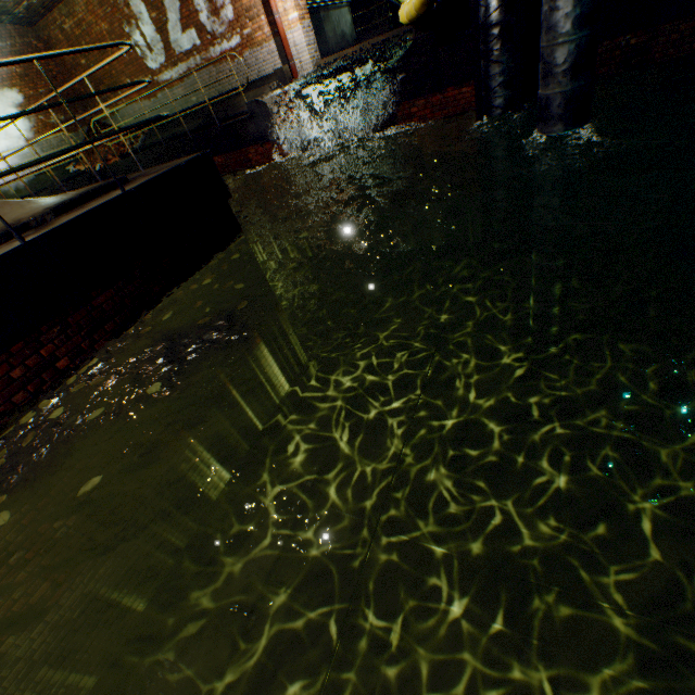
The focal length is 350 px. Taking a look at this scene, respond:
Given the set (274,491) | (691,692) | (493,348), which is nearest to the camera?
(691,692)

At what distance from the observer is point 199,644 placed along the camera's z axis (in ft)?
15.1

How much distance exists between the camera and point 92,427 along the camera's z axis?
13.2 ft

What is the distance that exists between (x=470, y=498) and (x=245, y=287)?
5086 millimetres

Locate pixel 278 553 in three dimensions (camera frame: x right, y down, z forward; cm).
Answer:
(-105, 313, 529)

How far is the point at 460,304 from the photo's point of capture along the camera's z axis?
346 inches

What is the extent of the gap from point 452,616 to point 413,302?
6.84 meters

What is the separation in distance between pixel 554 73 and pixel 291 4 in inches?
335

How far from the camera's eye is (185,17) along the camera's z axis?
10406 millimetres

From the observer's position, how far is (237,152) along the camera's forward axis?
10.3m

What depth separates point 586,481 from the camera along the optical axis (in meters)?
5.28

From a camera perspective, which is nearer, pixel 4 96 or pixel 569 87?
pixel 569 87

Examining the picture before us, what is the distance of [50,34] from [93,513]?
17457 millimetres

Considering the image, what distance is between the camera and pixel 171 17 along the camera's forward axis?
10562mm

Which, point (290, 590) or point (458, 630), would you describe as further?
point (290, 590)

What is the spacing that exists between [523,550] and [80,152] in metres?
9.41

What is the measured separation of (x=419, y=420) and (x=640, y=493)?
3.37 m

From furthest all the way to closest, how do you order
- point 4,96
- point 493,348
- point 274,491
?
1. point 4,96
2. point 493,348
3. point 274,491

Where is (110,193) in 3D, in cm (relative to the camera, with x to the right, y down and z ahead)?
(-313, -203, 459)

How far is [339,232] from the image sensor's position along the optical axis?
10805mm

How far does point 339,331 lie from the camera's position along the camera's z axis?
949cm

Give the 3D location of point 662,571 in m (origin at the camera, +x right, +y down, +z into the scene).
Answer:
(3.81, 2.70, 4.19)

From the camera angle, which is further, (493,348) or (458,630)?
(493,348)
